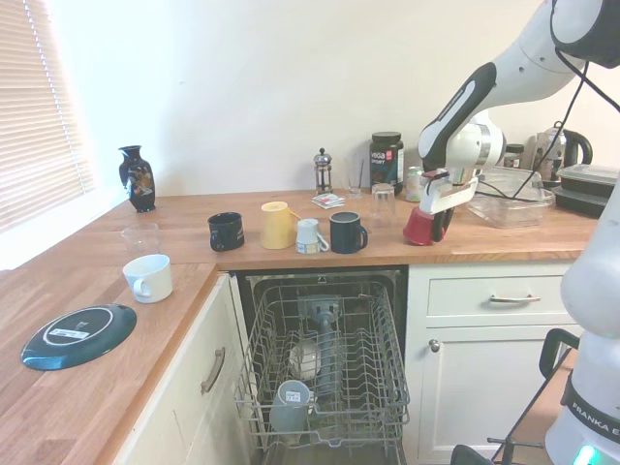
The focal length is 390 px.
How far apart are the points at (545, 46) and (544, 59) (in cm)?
2.0
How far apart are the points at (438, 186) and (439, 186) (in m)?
0.003
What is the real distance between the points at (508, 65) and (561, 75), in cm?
7.9
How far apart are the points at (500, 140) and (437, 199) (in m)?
0.187
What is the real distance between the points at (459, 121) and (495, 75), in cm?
10.0
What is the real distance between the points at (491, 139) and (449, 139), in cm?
10.0
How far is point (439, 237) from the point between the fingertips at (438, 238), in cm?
1.9
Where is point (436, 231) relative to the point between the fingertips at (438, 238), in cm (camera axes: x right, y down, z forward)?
-1.2, -2.1, -2.0
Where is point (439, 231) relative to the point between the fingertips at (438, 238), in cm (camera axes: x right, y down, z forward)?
-0.7, -2.1, -2.8
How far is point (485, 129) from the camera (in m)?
0.801
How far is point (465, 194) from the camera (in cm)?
100.1
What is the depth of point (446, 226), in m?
1.015
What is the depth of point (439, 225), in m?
1.001
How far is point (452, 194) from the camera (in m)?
0.958
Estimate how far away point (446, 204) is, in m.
0.955
